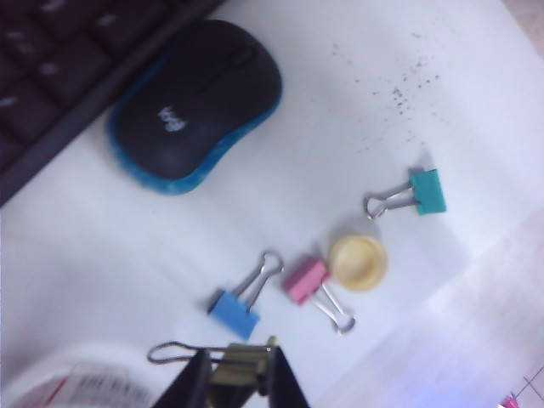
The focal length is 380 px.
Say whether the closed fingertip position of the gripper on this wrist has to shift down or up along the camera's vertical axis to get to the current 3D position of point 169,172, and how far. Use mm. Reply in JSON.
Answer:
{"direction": "up", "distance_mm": 53}

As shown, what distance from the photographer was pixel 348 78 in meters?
0.232

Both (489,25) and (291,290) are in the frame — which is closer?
(291,290)

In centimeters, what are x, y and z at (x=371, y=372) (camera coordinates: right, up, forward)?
(7.1, -12.8, 29.6)

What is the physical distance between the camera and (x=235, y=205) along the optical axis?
8.55 inches

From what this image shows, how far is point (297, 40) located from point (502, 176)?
15.8 cm

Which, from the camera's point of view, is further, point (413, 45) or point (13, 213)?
point (413, 45)

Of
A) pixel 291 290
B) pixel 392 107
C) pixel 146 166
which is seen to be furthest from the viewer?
pixel 392 107

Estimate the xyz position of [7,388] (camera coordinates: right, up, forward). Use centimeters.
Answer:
(-13.7, -9.2, 19.3)

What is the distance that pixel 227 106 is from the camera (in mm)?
184

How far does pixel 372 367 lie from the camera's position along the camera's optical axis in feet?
0.971

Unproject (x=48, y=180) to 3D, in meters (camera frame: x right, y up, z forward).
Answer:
(-0.118, 0.012, 0.198)

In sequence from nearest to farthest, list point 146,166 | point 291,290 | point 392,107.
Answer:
point 146,166, point 291,290, point 392,107

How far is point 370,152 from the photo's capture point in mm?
234

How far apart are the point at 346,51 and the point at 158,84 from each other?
4.57 inches

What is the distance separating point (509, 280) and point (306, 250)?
201mm

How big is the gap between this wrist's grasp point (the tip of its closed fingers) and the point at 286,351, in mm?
137

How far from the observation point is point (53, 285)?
0.650 feet

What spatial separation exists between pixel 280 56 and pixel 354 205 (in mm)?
97

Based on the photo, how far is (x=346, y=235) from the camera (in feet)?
0.755

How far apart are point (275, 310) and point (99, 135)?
5.31 inches

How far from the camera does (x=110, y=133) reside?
0.183 metres

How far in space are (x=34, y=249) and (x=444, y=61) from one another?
0.851 ft

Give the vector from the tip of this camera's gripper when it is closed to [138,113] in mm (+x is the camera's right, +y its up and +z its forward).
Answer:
(-54, 79, 80)

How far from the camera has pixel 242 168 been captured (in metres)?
0.218

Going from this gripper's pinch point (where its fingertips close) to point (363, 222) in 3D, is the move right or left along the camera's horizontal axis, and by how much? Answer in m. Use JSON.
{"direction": "right", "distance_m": 0.060}

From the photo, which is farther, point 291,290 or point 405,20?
point 405,20
